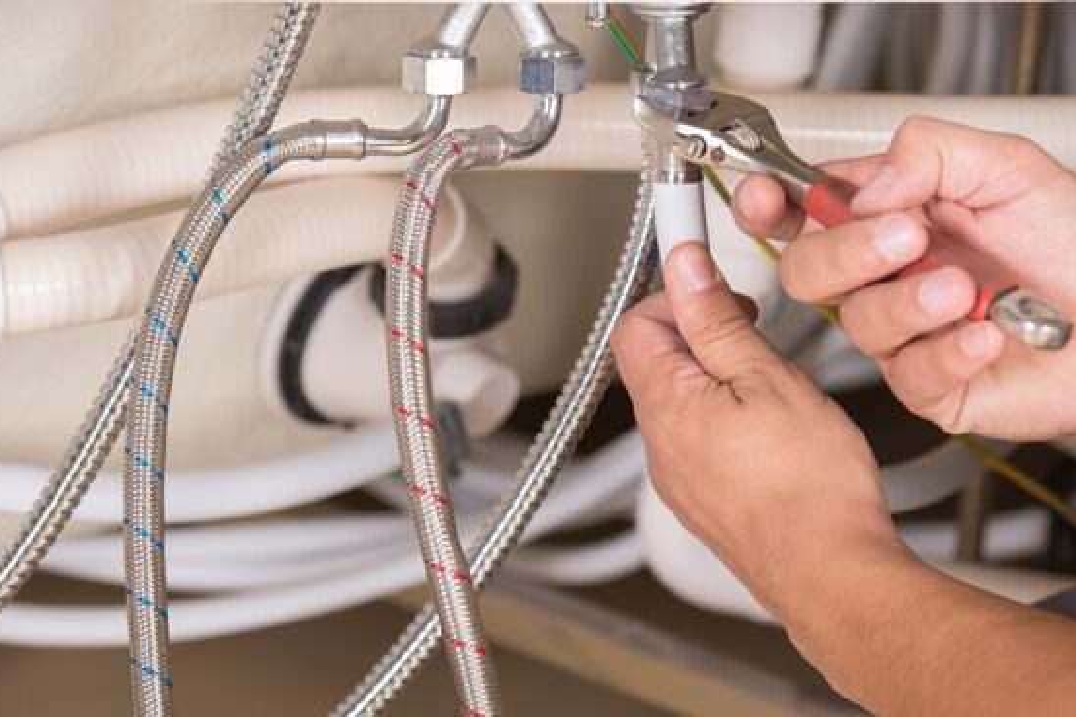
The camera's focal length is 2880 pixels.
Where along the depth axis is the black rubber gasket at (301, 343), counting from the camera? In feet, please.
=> 4.9 feet.
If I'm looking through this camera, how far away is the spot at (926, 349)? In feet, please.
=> 3.5 feet.
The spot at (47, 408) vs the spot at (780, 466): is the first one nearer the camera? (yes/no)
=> No.
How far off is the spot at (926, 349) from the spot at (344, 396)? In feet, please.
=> 1.7 feet.
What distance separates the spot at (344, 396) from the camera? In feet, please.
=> 4.9 feet.
